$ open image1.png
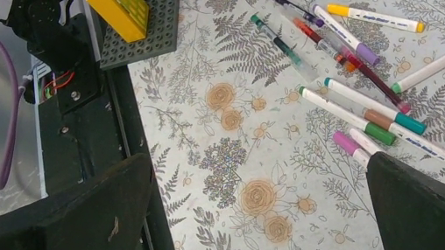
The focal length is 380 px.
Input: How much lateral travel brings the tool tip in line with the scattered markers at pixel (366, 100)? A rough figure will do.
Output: Right 12 centimetres
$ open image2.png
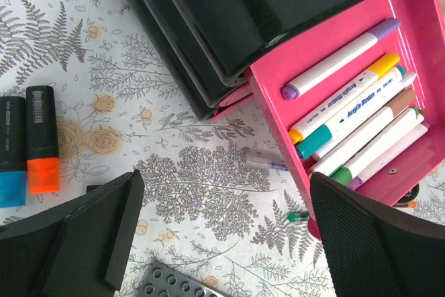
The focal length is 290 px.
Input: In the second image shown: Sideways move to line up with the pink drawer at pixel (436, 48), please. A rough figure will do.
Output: Right 17 centimetres
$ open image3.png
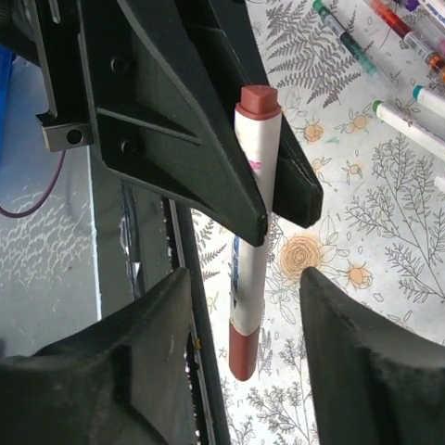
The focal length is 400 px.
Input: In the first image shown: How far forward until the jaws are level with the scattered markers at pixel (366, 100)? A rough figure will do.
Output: Around 20 centimetres
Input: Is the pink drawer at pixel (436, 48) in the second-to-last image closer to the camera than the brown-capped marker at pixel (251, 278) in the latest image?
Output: No
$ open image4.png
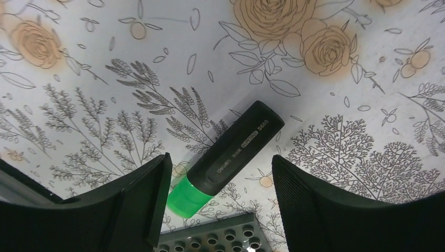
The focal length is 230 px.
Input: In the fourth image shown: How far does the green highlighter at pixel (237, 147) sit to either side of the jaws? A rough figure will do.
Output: Right 1 centimetre
